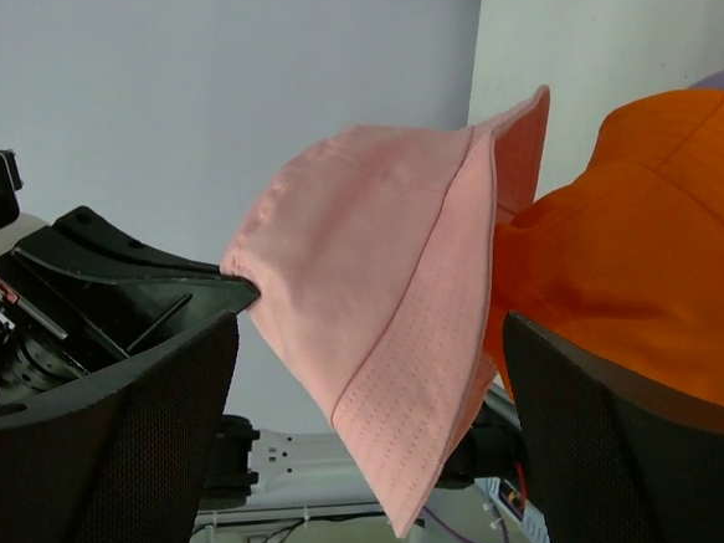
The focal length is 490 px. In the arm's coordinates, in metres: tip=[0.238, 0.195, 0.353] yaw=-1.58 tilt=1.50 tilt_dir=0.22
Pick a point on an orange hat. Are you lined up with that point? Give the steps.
Orange hat: pixel (643, 273)
Spot straight below the gripper: (699, 347)
Offset right in the image ≈ -0.006 m
Offset up in the image ≈ 0.032 m
Image right, in the arm's axes = (cos(yaw), sin(yaw)) = (cos(-1.58), sin(-1.58)) = (-0.009, -1.000)
Image up, in the arm's axes = (-sin(yaw), cos(yaw)) = (1.000, -0.009)
Move = offset right × image right + offset up × image up = -0.006 × (-0.009, -1.000) + 0.032 × (1.000, -0.009) = (0.032, 0.006) m
Goal = tip + move = (0.238, 0.195) + (0.032, 0.006) = (0.270, 0.201) m
Length of the move = √(0.032² + 0.006²) = 0.033 m
Lined up (within 0.02 m)? 0.033 ≥ 0.02, so no
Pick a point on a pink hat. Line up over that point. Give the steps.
Pink hat: pixel (395, 298)
Spot straight below the gripper: (699, 347)
Offset right in the image ≈ -0.058 m
Offset up in the image ≈ 0.031 m
Image right, in the arm's axes = (cos(yaw), sin(yaw)) = (cos(-1.58), sin(-1.58)) = (-0.009, -1.000)
Image up, in the arm's axes = (-sin(yaw), cos(yaw)) = (1.000, -0.009)
Move = offset right × image right + offset up × image up = -0.058 × (-0.009, -1.000) + 0.031 × (1.000, -0.009) = (0.032, 0.058) m
Goal = tip + move = (0.238, 0.195) + (0.032, 0.058) = (0.270, 0.253) m
Length of the move = √(0.032² + 0.058²) = 0.066 m
Lined up before the move (within 0.02 m)? 0.066 ≥ 0.02, so no
